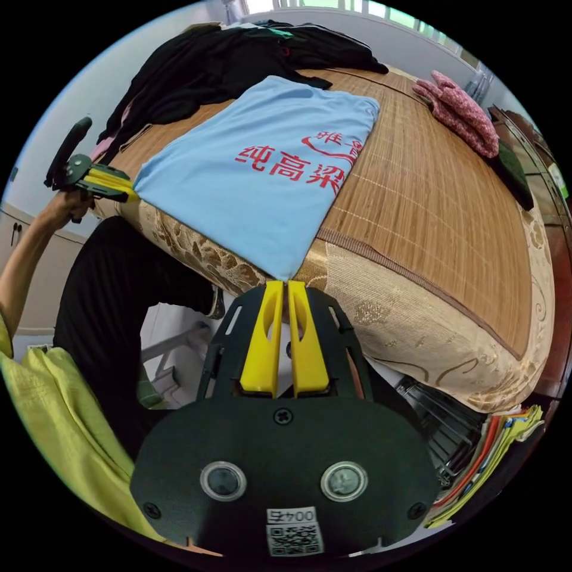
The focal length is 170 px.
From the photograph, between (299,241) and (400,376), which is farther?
(400,376)

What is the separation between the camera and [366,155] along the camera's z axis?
0.222 m

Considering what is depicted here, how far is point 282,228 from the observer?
0.199 meters

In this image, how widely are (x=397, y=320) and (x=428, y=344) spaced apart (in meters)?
0.079

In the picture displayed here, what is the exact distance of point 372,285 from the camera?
195 millimetres

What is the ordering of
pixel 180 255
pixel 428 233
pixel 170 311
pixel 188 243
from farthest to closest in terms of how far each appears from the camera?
pixel 170 311
pixel 180 255
pixel 188 243
pixel 428 233

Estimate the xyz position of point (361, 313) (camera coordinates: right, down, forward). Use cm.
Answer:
(9.9, 3.2, 20.5)

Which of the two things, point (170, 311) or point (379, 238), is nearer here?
point (379, 238)

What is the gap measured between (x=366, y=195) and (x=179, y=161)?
34.3cm

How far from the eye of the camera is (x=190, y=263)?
0.323 m

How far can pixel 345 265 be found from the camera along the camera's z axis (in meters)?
0.199

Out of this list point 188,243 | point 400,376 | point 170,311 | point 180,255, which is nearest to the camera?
point 188,243

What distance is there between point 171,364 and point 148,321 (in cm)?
35.3

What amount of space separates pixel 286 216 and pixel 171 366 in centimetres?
114.6

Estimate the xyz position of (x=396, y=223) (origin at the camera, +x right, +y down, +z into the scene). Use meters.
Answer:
(0.159, -0.095, 0.198)

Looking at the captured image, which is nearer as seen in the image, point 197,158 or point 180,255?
point 197,158

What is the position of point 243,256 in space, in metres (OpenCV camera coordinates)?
(-0.055, -0.042, 0.206)

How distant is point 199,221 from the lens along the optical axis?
0.212 meters

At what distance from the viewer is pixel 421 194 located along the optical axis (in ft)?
0.660

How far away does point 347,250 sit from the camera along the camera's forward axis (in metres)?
0.200

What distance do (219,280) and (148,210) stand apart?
223 mm

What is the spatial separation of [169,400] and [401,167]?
1355 mm

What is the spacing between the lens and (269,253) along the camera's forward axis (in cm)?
20.0
